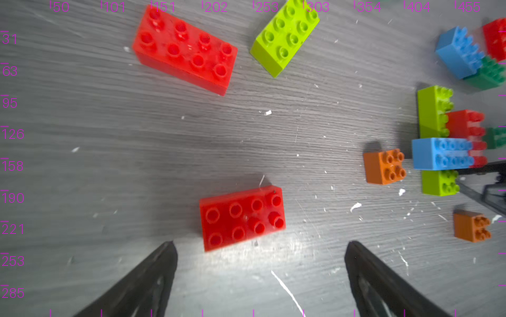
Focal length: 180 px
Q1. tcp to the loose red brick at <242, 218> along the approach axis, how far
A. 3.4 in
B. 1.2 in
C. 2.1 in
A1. B

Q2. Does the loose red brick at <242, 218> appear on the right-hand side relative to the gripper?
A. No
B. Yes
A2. A

